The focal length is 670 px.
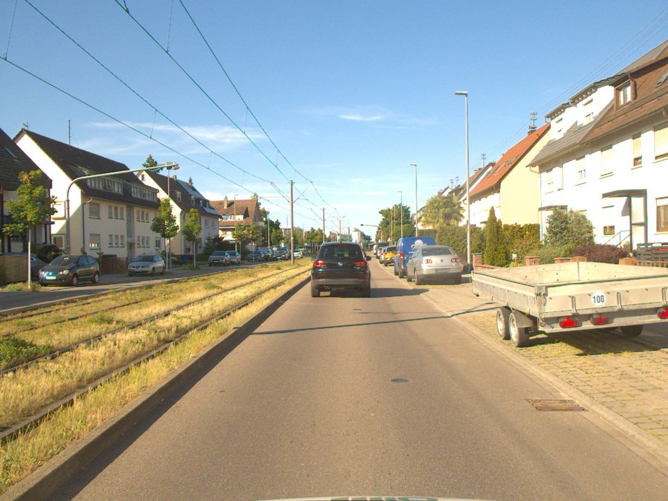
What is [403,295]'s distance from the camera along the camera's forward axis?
68.8ft

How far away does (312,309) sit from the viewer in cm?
1665

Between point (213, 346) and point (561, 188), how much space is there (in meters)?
32.3

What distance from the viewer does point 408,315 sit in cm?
1519

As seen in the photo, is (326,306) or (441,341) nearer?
(441,341)

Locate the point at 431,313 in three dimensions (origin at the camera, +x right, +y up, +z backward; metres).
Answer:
(2.22, -1.38, -15.42)

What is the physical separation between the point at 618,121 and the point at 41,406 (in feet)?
93.4

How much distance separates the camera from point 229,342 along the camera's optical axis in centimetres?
1060

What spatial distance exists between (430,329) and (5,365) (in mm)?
7116

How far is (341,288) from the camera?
20.1 metres

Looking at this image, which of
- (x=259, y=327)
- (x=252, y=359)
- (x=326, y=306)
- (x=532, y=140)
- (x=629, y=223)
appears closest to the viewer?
(x=252, y=359)

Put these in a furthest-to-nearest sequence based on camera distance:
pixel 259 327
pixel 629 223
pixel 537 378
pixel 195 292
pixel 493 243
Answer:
pixel 493 243 > pixel 629 223 > pixel 195 292 > pixel 259 327 > pixel 537 378

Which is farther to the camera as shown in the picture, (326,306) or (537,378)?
(326,306)

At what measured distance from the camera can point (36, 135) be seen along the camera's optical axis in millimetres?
59489

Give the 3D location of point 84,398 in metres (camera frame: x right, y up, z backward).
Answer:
(-2.29, -1.29, -6.23)

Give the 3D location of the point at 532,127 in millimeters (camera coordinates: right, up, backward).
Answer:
(18269, 10752, -61587)

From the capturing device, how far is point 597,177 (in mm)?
32504

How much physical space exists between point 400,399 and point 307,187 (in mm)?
53058

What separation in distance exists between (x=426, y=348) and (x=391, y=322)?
3.46 metres

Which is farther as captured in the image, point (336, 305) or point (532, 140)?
point (532, 140)

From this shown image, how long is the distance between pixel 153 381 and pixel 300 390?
1.62 m

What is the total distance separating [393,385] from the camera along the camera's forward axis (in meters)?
7.57

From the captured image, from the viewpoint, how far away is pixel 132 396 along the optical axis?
261 inches
